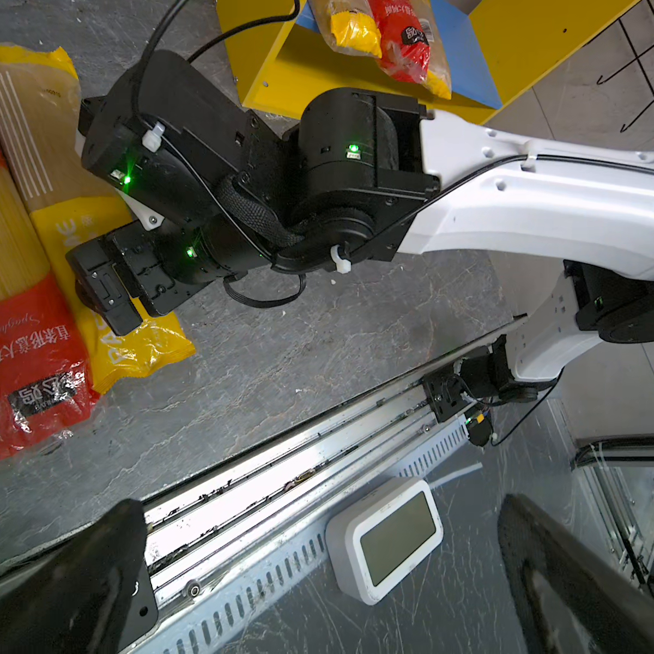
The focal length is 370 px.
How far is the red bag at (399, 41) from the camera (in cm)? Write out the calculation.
Real size: about 5.8 cm
Edges: (381, 44), (426, 37)
Size in the image = sqrt((426 - 381)^2 + (44 - 37)^2) = 46 px
Distance from the camera = focal length * real size / size in the image = 370 * 5.8 / 46 = 46.7 cm
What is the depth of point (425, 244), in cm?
22.1
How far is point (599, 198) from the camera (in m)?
0.21
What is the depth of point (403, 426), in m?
0.52
